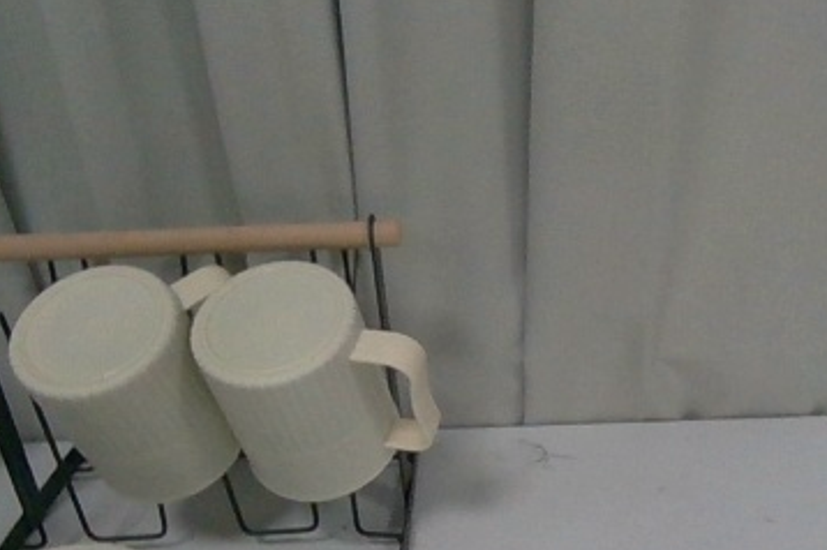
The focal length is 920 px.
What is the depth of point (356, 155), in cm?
50.2
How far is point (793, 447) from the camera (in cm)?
59.9
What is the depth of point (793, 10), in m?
0.467
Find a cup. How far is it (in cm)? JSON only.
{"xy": [287, 357], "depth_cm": 39.5}
